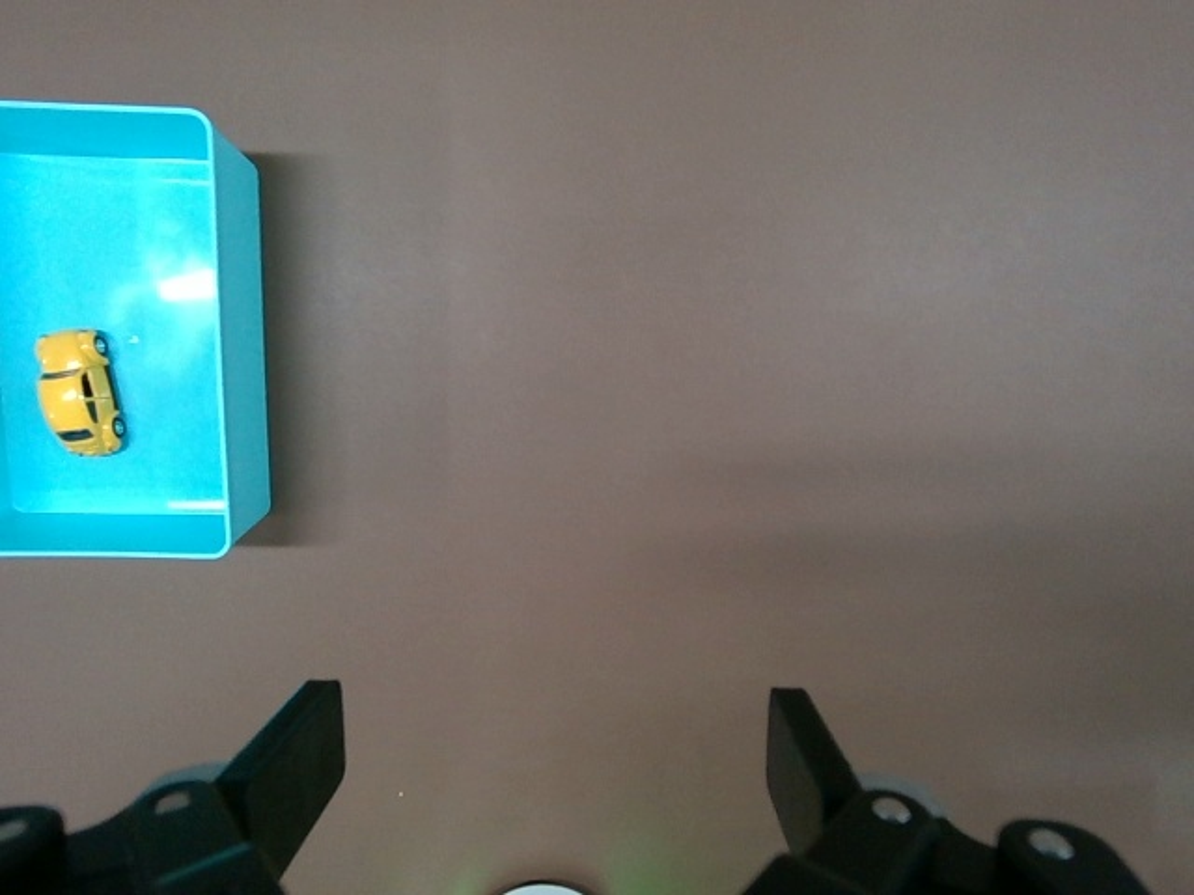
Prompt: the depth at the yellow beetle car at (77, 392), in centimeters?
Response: Roughly 58.0 centimeters.

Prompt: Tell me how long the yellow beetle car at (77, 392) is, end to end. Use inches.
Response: Best guess, 4.1 inches.

